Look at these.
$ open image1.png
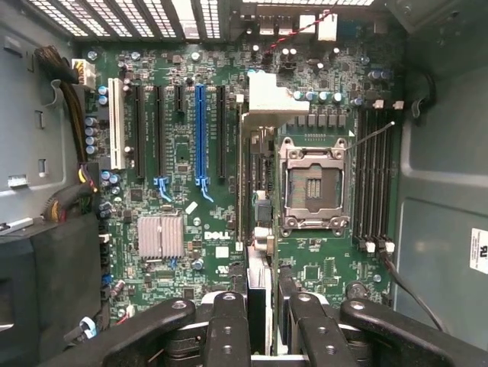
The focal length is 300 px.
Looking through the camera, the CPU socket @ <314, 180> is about 0.310 meters away.
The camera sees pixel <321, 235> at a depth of 0.319 meters.
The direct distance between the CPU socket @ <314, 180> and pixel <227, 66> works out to 0.144 meters.
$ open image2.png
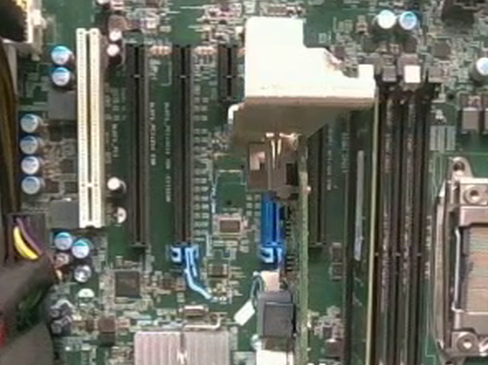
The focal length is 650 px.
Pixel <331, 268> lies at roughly 0.304 meters from the camera.
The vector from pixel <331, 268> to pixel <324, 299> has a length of 0.015 meters.
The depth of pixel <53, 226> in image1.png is 0.222 meters.
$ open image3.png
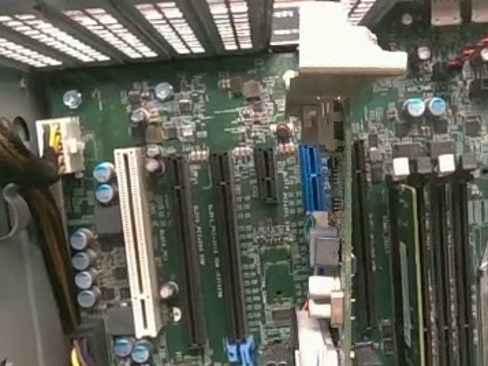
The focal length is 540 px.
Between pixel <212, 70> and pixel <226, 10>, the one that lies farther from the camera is pixel <212, 70>.
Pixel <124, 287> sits 0.258 meters from the camera.
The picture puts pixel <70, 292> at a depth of 0.253 meters.
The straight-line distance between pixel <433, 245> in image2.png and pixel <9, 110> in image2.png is 0.202 meters.
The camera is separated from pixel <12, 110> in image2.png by 0.287 meters.
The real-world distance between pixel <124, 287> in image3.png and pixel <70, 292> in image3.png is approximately 0.024 meters.
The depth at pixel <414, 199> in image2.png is 0.305 meters.
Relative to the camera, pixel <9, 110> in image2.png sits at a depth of 0.285 meters.
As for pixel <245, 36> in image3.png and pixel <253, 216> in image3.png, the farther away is pixel <253, 216> in image3.png.
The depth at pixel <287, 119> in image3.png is 0.250 meters.
